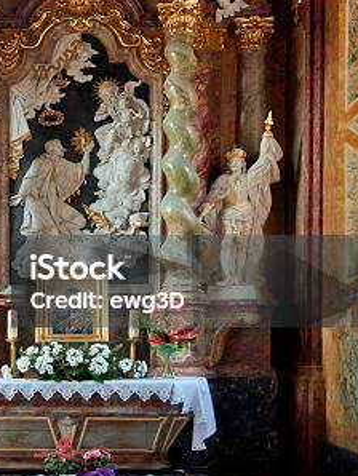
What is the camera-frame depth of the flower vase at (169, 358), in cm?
1229.7
